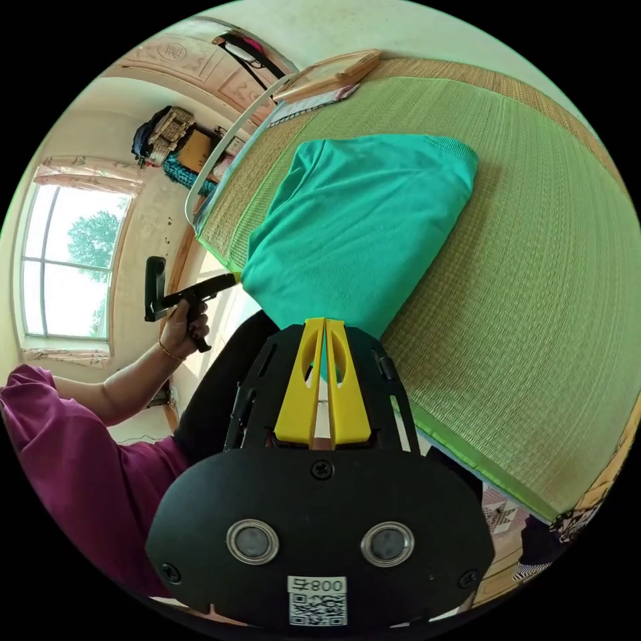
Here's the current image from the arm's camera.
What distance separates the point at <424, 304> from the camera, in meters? 0.211
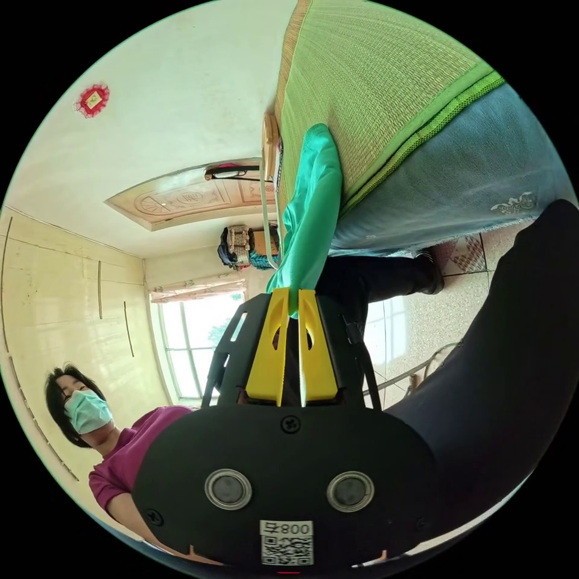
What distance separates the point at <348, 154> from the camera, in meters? 0.209
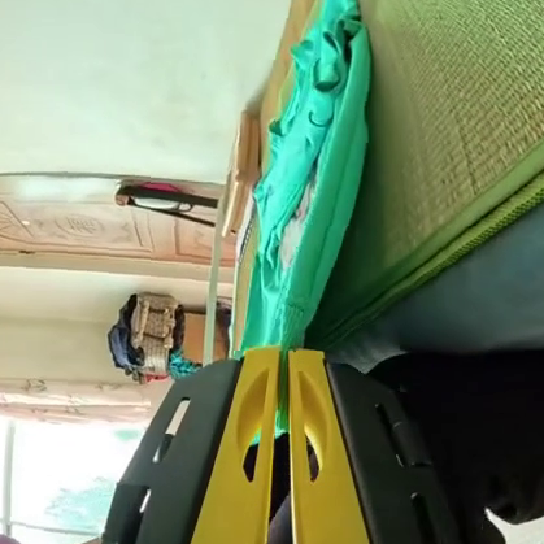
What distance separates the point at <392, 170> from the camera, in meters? 0.310
